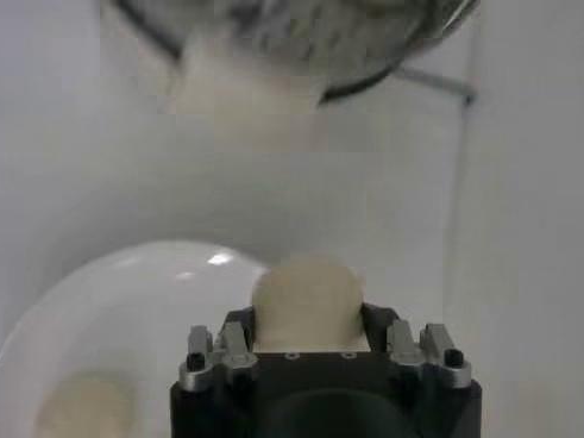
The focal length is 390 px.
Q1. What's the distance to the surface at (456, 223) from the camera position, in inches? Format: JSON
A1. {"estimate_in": 20.7}

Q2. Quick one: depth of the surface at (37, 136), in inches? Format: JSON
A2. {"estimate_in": 14.2}

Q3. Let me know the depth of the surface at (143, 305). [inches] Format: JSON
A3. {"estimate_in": 15.0}

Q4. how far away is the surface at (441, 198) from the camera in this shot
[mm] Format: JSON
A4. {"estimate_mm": 518}

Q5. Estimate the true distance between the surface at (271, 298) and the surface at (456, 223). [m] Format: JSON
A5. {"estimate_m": 0.379}

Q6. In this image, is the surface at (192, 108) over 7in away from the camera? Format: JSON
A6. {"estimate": true}

